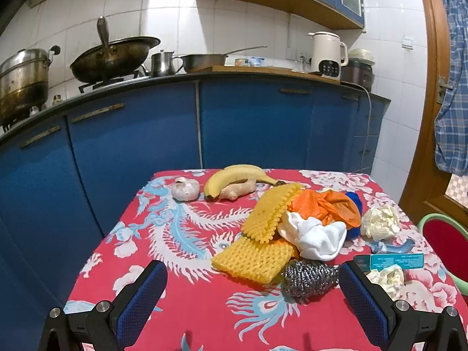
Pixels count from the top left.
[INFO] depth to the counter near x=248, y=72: 20.5 in
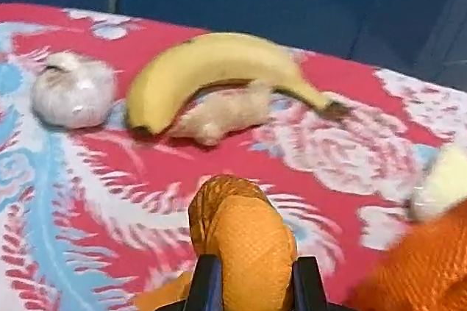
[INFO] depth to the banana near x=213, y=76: 12.5 in
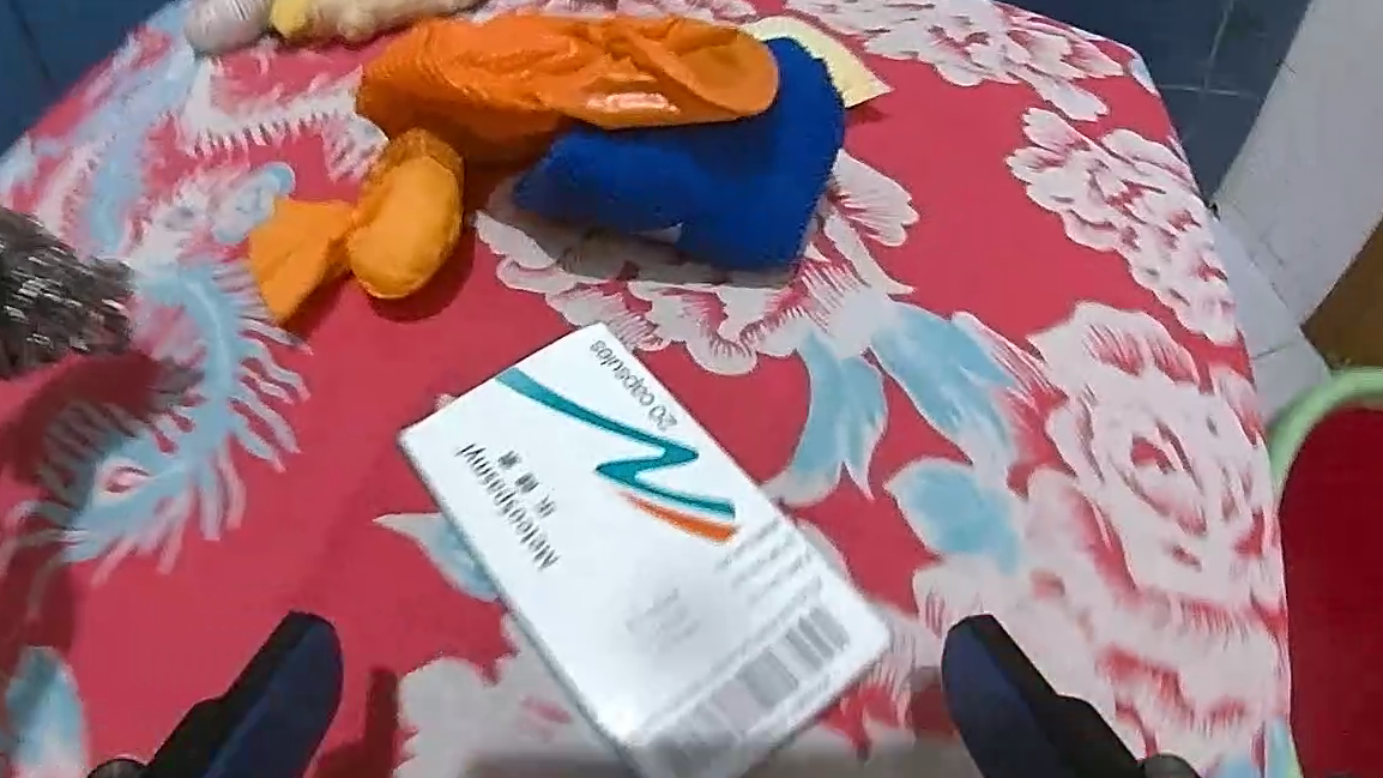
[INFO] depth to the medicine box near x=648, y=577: 4.9 in
